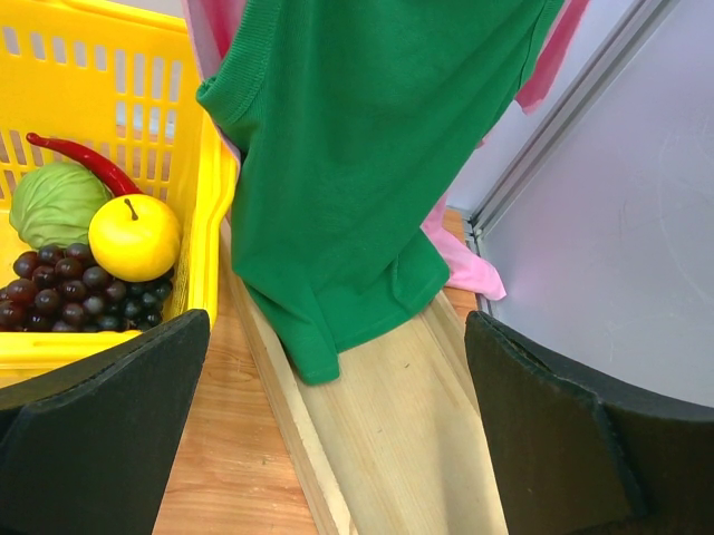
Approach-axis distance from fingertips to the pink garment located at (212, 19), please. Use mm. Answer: 195
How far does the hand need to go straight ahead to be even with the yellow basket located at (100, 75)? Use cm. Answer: 29.9
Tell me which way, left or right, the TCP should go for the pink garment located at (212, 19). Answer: left
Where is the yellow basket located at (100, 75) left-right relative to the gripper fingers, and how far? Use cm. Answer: left by 22.1
